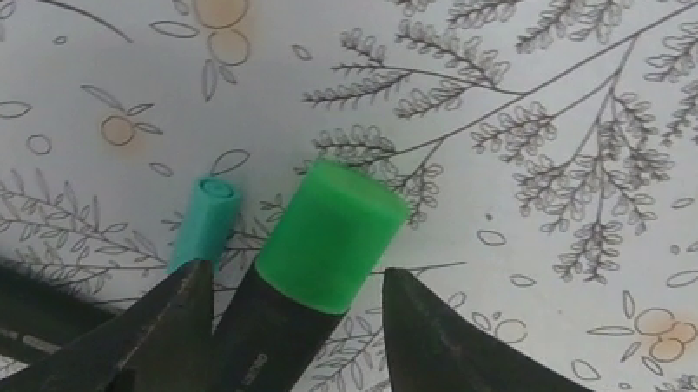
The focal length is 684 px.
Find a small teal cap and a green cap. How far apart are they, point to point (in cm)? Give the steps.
Small teal cap: at (204, 220), depth ≈ 17.1 cm
Green cap: at (325, 235), depth ≈ 15.9 cm
Gap in the image plane ≈ 3.0 cm
Depth gap = 17.1 − 15.9 = 1.2 cm
Total distance = √(gap in the image plane² + depth gap²) = √(3.0² + 1.2²) = 3.2 cm
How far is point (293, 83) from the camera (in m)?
0.162
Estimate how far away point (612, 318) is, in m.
0.178
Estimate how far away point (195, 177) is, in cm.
17.6
